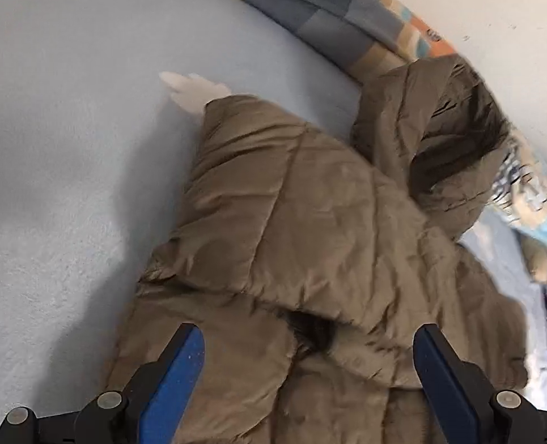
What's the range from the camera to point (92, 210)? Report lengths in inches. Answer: 8.4
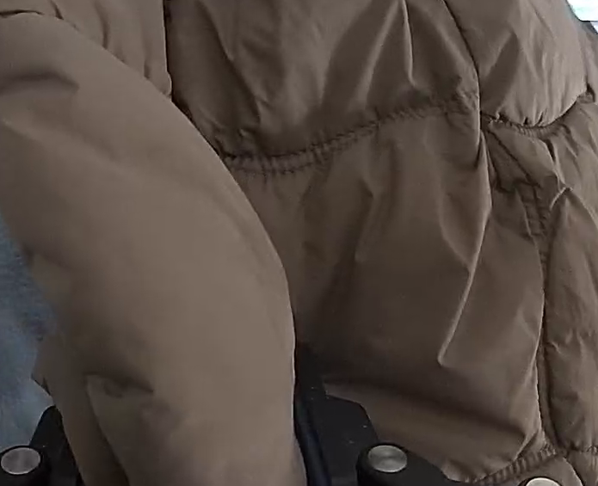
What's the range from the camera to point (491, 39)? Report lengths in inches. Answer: 5.8
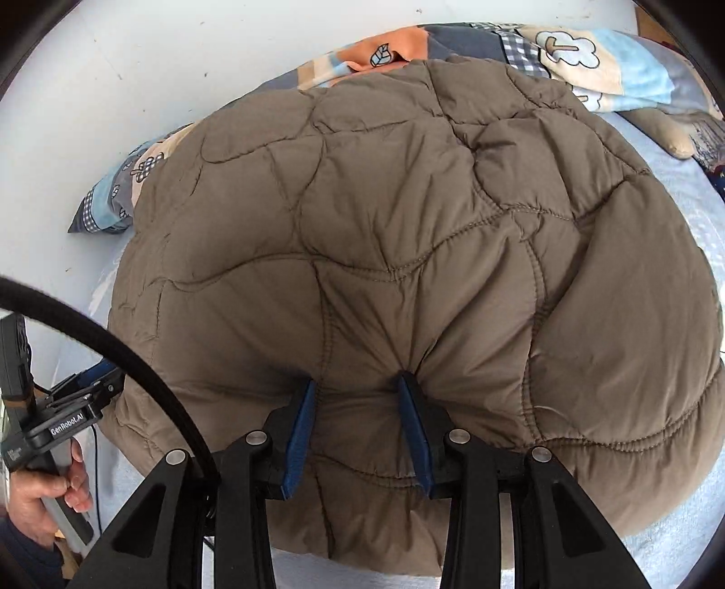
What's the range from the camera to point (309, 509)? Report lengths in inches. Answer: 3.7
